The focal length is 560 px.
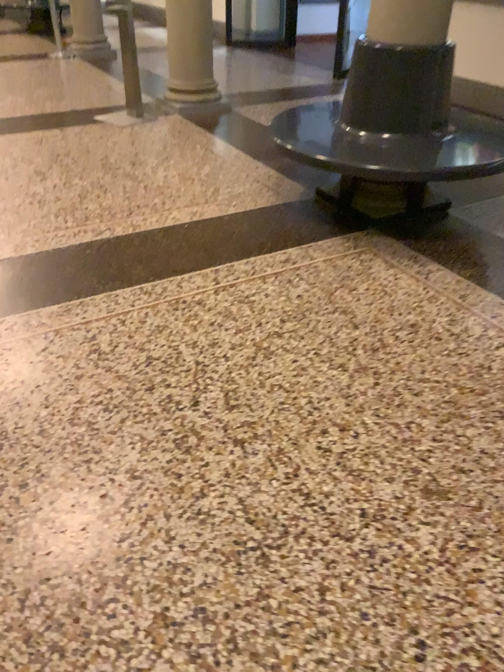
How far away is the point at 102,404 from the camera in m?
1.82

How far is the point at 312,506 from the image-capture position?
1513 millimetres

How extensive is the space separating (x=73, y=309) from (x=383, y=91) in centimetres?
183

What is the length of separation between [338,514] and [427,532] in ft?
0.76

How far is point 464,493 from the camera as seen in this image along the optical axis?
5.10ft

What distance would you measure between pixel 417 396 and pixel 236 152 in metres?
2.71

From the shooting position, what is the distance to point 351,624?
125 centimetres

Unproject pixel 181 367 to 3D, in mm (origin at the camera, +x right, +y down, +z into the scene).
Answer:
(-248, 138, 1992)

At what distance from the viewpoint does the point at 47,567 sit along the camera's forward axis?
1356mm

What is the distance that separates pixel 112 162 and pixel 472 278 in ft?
8.07

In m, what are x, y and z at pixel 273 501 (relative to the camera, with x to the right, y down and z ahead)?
(0.06, 0.47, 1.52)

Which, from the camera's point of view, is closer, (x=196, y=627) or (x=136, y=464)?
(x=196, y=627)

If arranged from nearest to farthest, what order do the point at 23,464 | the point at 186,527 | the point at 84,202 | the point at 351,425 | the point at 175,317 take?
the point at 186,527 → the point at 23,464 → the point at 351,425 → the point at 175,317 → the point at 84,202

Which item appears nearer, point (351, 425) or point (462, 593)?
point (462, 593)

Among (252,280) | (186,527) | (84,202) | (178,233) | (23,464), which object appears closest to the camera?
(186,527)

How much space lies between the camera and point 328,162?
266cm

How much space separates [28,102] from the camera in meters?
4.87

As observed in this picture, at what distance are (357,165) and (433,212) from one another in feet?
2.37

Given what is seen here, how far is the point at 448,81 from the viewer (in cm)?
282

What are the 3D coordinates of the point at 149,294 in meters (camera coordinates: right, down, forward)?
(-0.43, -0.15, 2.40)

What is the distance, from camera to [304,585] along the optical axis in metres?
1.33

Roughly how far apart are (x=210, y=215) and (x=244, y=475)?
1.81 meters

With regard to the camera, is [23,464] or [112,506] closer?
[112,506]
